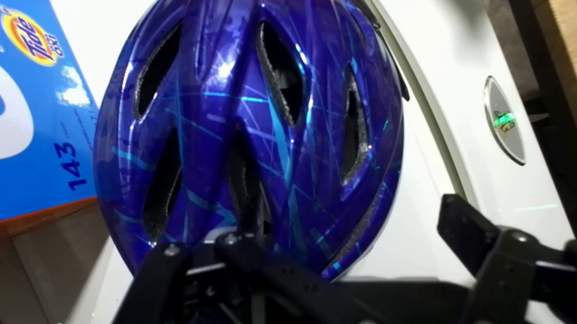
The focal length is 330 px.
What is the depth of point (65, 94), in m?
0.288
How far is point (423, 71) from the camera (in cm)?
30.0
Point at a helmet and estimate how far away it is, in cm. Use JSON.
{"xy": [249, 126], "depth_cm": 15.3}
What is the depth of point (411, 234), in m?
0.302
